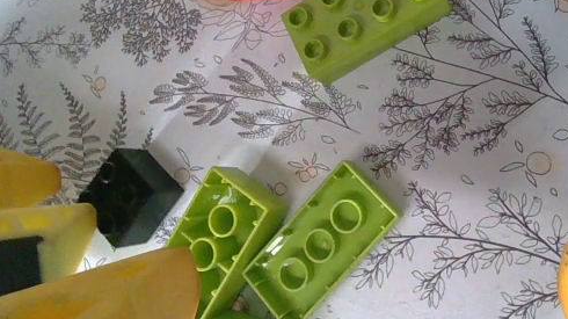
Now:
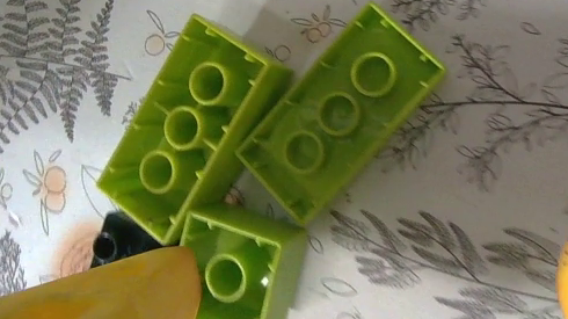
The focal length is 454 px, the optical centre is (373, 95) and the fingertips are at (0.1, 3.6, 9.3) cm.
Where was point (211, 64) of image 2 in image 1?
[225, 206]
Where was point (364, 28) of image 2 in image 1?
[339, 179]
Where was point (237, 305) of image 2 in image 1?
out of view
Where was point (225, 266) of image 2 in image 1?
out of view
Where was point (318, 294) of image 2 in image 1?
out of view
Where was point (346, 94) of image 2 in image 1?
[325, 231]
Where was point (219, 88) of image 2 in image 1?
[231, 225]
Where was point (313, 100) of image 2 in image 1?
[301, 234]
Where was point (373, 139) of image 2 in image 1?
[348, 263]
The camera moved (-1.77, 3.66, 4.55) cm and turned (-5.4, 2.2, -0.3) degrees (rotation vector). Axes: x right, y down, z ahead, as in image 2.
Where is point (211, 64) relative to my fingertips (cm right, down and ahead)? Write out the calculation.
Same point in image 1: (225, 206)
Lens distortion: small
With the camera's turn undone = (225, 206) rotated by (5.4, -2.2, 0.3) degrees = (208, 162)
Shift in y = 162 − 64 = 98 px
Pixels from centre = 162 − 95 = 67 px
Depth = (focal length × move down − pixels from centre × move ahead) ÷ shift = (454 × 3.66 − 67 × 4.55) ÷ 98 = (1661.64 − 304.85) ÷ 98 = 1356.79 ÷ 98 = 13.8 cm
Right of the camera = (x − centre x) × depth ÷ focal length = (211 − 373) × 13.8 ÷ 454 = -4.9 cm
Down from the camera = (y − centre y) × depth ÷ focal length = (64 − 95) × 13.8 ÷ 454 = -0.9 cm
From the fingertips = (right, down, depth) − fingertips = (-4.9, -0.9, 13.8) − (0.1, 3.6, 9.3) = (-5.0, -4.5, 4.5) cm
If I closed now, would that point be between the fingertips? no
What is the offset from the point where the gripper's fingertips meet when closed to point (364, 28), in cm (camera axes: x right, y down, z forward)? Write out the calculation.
Same point in image 1: (339, 179)
Lens distortion: small
With the camera's turn undone = (339, 179) rotated by (5.4, -2.2, 0.3) degrees = (322, 135)
Shift in y = 135 − 28 = 107 px
Pixels from centre = 135 − 95 = 40 px
Depth = (focal length × move down − pixels from centre × move ahead) ÷ shift = (454 × 3.66 − 40 × 4.55) ÷ 107 = (1661.64 − 182) ÷ 107 = 1479.64 ÷ 107 = 13.8 cm
Right of the camera = (x − centre x) × depth ÷ focal length = (364 − 373) × 13.8 ÷ 454 = -0.3 cm
Down from the camera = (y − centre y) × depth ÷ focal length = (28 − 95) × 13.8 ÷ 454 = -2.0 cm
From the fingertips = (right, down, depth) − fingertips = (-0.3, -2.0, 13.8) − (0.1, 3.6, 9.3) = (-0.4, -5.6, 4.5) cm
If I closed now, would that point be between the fingertips? no
